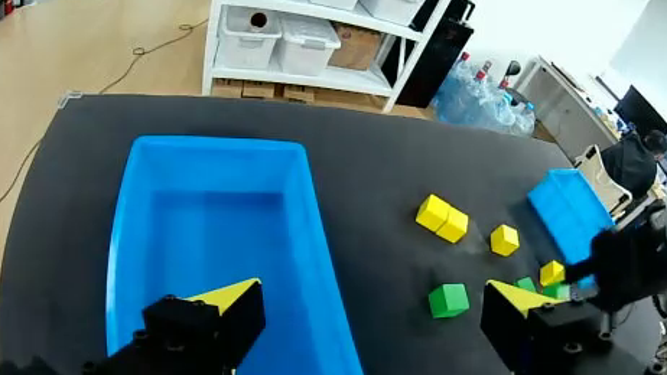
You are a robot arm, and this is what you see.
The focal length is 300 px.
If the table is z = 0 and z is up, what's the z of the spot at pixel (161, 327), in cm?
18.5 centimeters
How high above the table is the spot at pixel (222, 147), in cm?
6.8 centimeters
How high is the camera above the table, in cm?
27.2 centimeters
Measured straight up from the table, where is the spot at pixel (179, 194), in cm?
0.0 centimeters
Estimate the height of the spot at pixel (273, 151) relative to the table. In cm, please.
6.8 centimeters
